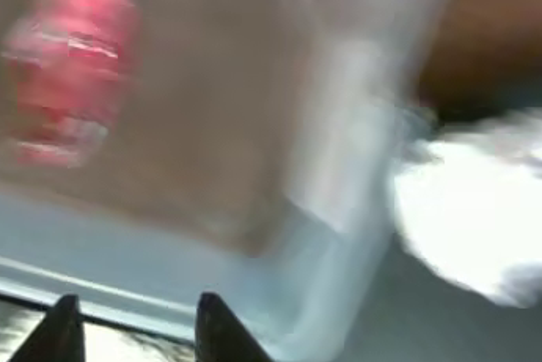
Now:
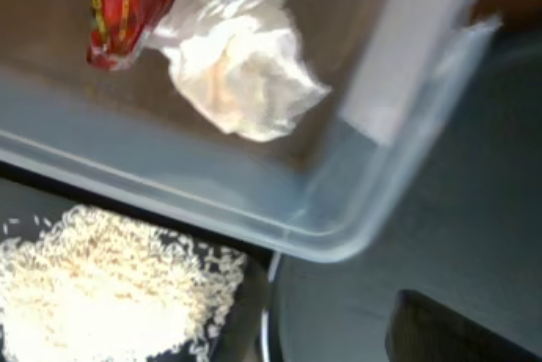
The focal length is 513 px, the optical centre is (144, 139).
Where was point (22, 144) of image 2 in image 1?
out of view
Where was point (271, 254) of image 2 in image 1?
hidden
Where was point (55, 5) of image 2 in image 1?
[2, 107]
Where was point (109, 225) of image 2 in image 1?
hidden
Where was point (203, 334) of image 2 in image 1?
out of view
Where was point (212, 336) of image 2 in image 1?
out of view
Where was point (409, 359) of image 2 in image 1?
on the gripper
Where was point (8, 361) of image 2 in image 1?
out of view
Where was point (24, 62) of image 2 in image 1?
out of view
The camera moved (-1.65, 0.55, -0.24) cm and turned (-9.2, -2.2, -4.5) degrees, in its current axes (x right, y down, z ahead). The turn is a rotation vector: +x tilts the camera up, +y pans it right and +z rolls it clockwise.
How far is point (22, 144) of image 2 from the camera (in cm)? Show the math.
In image 1: out of view, so can't triangulate
Estimated depth ≈ 22.7 cm
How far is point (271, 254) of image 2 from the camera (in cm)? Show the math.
In image 1: hidden, so can't triangulate
Estimated depth ≈ 31.5 cm
